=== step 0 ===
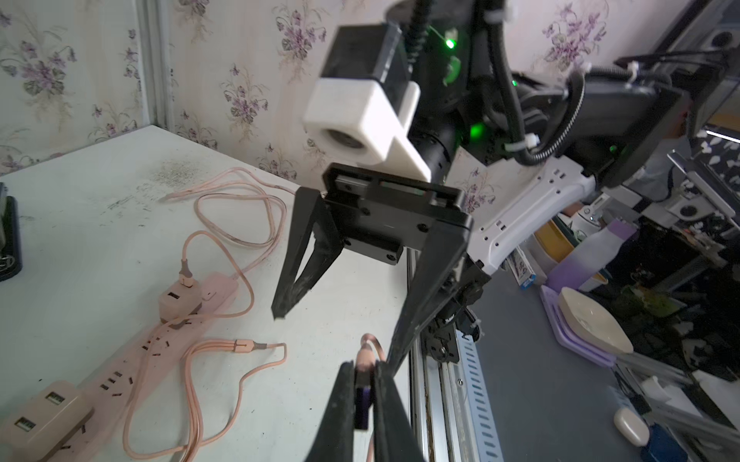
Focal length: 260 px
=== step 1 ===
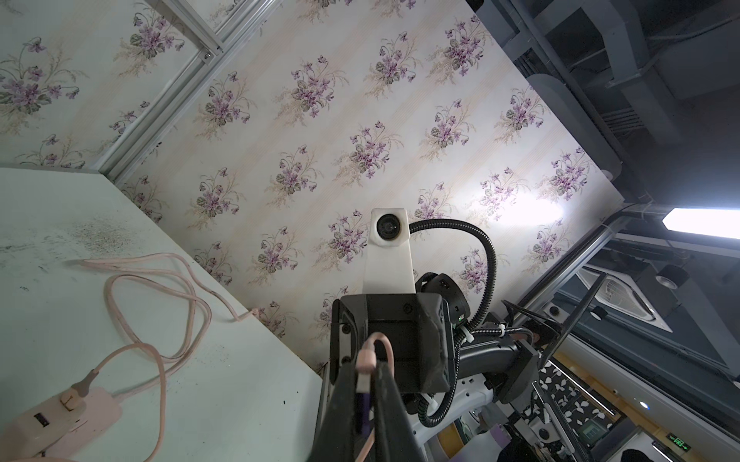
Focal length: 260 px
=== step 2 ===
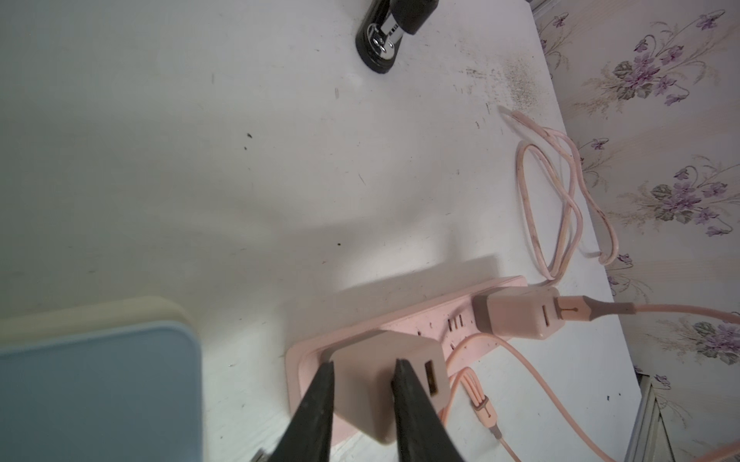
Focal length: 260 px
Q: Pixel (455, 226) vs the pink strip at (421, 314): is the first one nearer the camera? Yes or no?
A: no
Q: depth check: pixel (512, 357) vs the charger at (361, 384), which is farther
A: pixel (512, 357)
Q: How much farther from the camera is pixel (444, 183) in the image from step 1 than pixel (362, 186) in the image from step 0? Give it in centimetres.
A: 55.8
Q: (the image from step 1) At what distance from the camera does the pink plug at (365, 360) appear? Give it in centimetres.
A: 9.2
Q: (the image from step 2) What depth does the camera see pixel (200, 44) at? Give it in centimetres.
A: 14.5
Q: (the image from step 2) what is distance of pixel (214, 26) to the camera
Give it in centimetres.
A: 15.1
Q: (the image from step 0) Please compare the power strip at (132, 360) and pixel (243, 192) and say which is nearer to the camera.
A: power strip at (132, 360)
